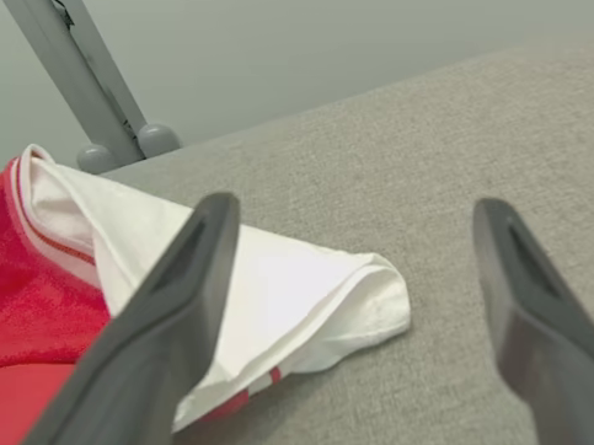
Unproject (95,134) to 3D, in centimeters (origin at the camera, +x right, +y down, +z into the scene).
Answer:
(-22.0, -9.8, 68.2)

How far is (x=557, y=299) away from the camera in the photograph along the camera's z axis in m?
0.080

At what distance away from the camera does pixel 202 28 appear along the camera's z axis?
617 mm

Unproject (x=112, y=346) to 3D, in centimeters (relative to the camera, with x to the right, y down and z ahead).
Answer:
(-2.3, 1.5, 7.9)

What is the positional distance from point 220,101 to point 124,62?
4.17 inches

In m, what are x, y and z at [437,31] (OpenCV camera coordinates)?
(0.151, -0.207, 0.626)

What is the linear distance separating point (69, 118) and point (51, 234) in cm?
47.2

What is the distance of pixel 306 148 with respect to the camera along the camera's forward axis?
340 millimetres

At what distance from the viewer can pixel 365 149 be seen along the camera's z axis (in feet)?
1.051

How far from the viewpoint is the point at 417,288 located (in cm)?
23.3

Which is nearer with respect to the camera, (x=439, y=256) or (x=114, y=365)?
(x=114, y=365)

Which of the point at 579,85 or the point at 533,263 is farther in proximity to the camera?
the point at 579,85

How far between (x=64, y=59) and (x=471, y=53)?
43.1 cm

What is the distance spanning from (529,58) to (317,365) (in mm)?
248

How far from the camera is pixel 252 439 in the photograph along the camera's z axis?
20.6cm

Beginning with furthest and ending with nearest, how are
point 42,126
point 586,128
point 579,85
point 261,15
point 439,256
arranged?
point 42,126 > point 261,15 > point 579,85 > point 586,128 > point 439,256

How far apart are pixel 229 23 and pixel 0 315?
437 millimetres

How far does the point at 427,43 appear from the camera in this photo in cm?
63.5

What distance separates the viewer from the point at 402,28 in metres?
0.624

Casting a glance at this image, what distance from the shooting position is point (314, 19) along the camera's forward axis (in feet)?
2.013

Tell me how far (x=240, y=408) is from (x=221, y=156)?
0.617ft

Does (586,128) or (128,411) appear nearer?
(128,411)

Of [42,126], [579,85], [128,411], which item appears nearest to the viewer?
[128,411]
